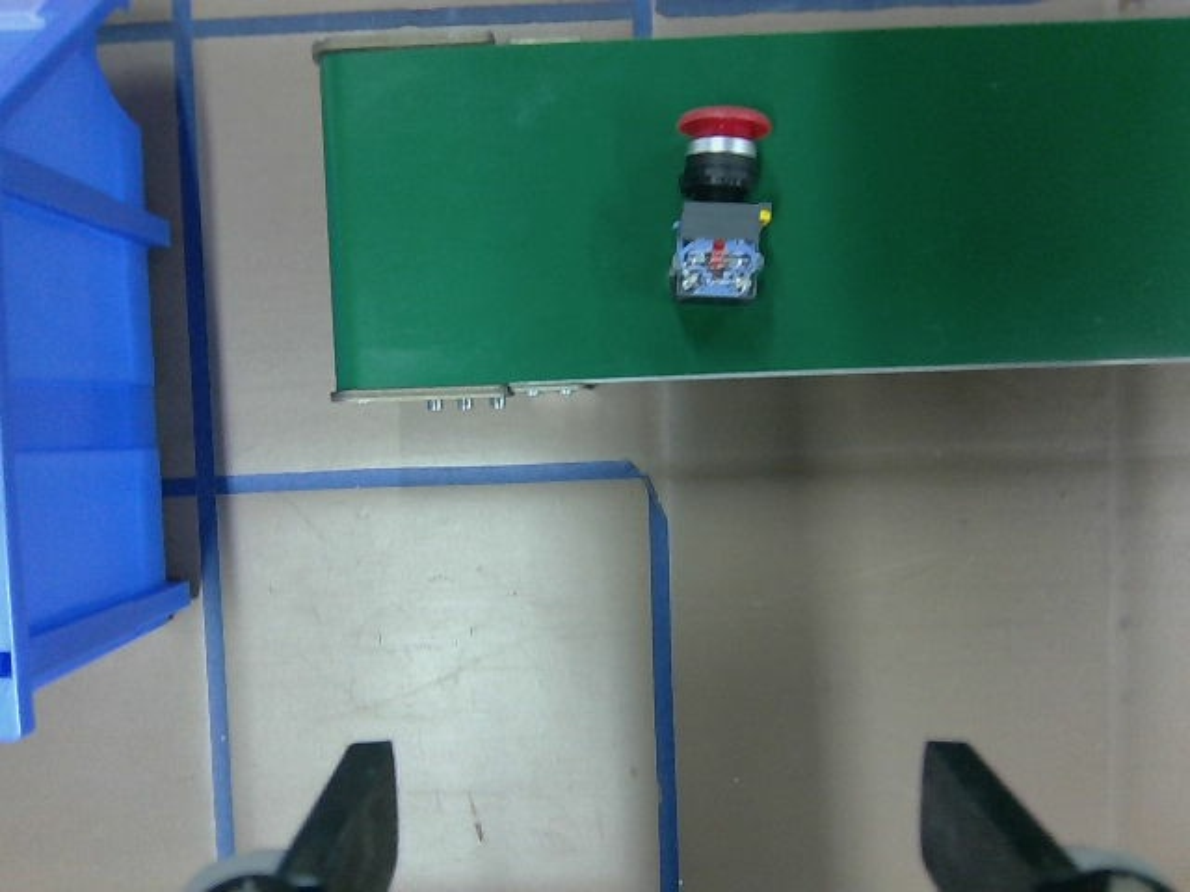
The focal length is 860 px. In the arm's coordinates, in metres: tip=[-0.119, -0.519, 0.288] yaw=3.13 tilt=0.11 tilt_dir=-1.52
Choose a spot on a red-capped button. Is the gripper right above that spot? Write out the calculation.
Red-capped button: at (740, 121)
Where the gripper would land: (633, 557)
Error right in the picture ~ 0.050 m
Error up in the picture ~ 0.199 m
Picture right, in the arm's axes = (cos(yaw), sin(yaw)) = (cos(3.13), sin(3.13)) = (-1.000, 0.012)
Picture up, in the arm's axes = (-sin(yaw), cos(yaw)) = (-0.012, -1.000)
Move = error right * picture right + error up * picture up = 0.050 * (-1.000, 0.012) + 0.199 * (-0.012, -1.000) = (-0.052, -0.198) m
New position = tip + move = (-0.119, -0.519) + (-0.052, -0.198) = (-0.171, -0.717) m
Length of the move = sqrt((-0.052)**2 + (-0.198)**2) = 0.205 m
Lined up (within 0.02 m)? 0.205 >= 0.02, so no
